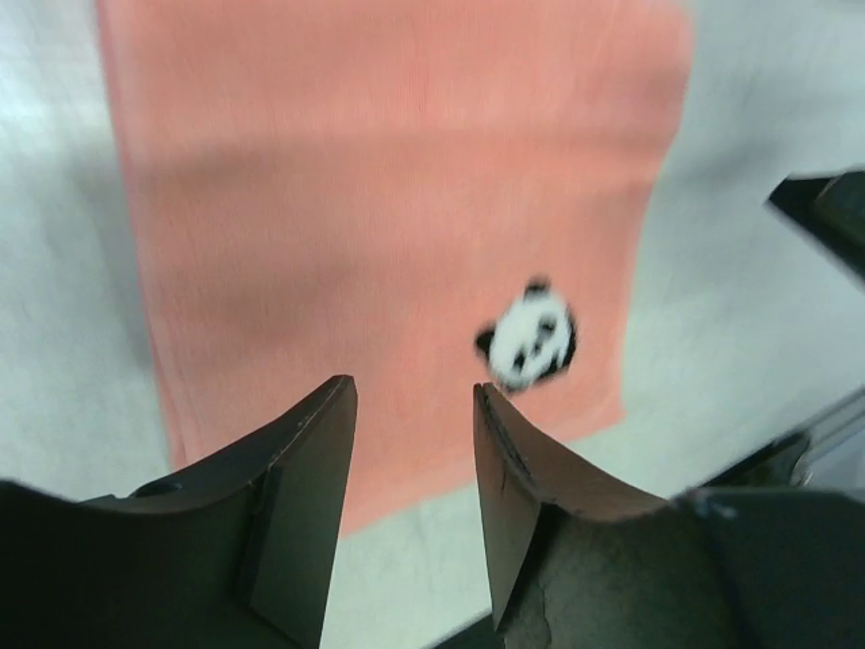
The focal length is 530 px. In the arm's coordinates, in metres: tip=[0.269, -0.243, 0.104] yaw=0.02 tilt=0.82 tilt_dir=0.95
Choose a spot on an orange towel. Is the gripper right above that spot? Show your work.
Orange towel: pixel (356, 172)
Spot straight below the gripper: (307, 326)
Gap right in the picture ≈ 0.024 m
Gap up in the picture ≈ 0.062 m
Picture right, in the arm's axes = (cos(yaw), sin(yaw)) = (cos(0.02), sin(0.02)) = (1.000, 0.020)
Picture up, in the arm's axes = (-sin(yaw), cos(yaw)) = (-0.020, 1.000)
Move = gap right * picture right + gap up * picture up = 0.024 * (1.000, 0.020) + 0.062 * (-0.020, 1.000) = (0.023, 0.062) m
New position = tip + move = (0.269, -0.243) + (0.023, 0.062) = (0.292, -0.181) m
Length of the move = sqrt(0.023^2 + 0.062^2) = 0.066 m
Lined up (within 0.02 m)? 0.066 >= 0.02, so no
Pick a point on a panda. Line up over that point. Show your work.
Panda: pixel (527, 348)
Spot straight below the gripper: (307, 326)
Gap right in the picture ≈ 0.123 m
Gap up in the picture ≈ -0.028 m
Picture right, in the arm's axes = (cos(yaw), sin(yaw)) = (cos(0.02), sin(0.02)) = (1.000, 0.020)
Picture up, in the arm's axes = (-sin(yaw), cos(yaw)) = (-0.020, 1.000)
Move = gap right * picture right + gap up * picture up = 0.123 * (1.000, 0.020) + (-0.028) * (-0.020, 1.000) = (0.124, -0.026) m
New position = tip + move = (0.269, -0.243) + (0.124, -0.026) = (0.393, -0.269) m
Length of the move = sqrt(0.124^2 + (-0.026)^2) = 0.127 m
Lined up before moving (within 0.02 m)? 0.127 >= 0.02, so no
